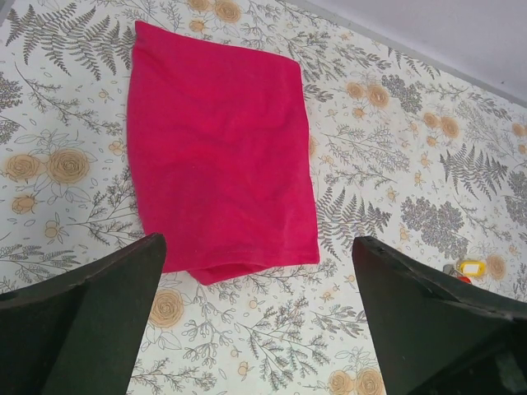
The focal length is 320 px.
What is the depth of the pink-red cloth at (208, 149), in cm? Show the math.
Physical size ≈ 21.9 cm
Opposite edges: (128, 156), (308, 141)
Size in the image = √((308 − 128)² + (156 − 141)²) = 181 px
Depth = focal length × physical size / size in the image = 320 × 21.9 / 181 = 38.7 cm
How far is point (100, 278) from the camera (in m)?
0.091
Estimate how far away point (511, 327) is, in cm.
5.6
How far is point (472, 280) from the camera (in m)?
0.475
